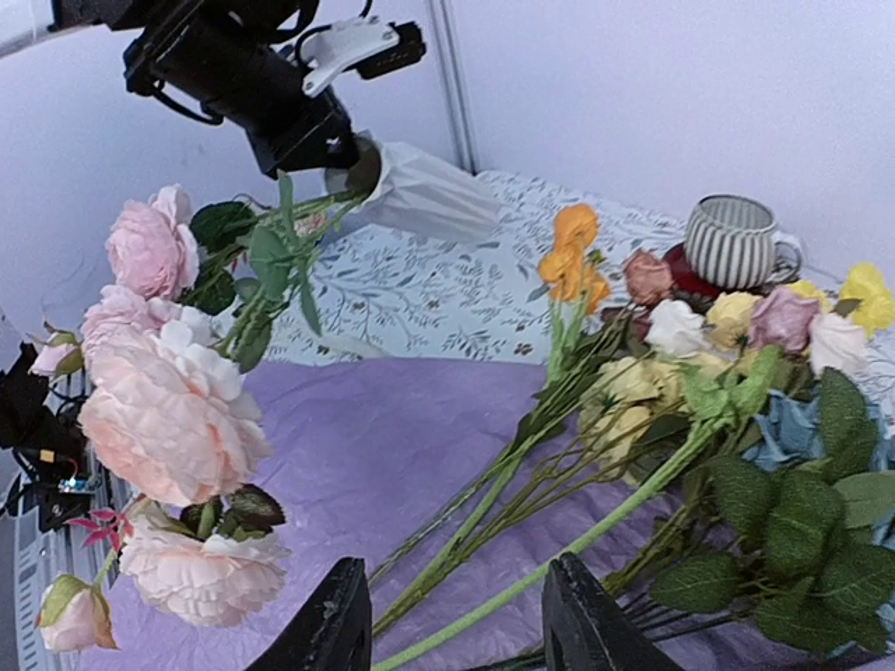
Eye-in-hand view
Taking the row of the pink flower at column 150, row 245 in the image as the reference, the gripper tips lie below it.
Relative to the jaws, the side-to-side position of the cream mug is 26.4 cm to the right.
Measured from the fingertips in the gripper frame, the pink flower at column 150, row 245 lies 15.1 cm to the left, 4.0 cm up and 14.2 cm forward.
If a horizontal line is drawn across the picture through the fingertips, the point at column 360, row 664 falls below it.
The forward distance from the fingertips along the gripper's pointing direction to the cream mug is 31.8 cm.
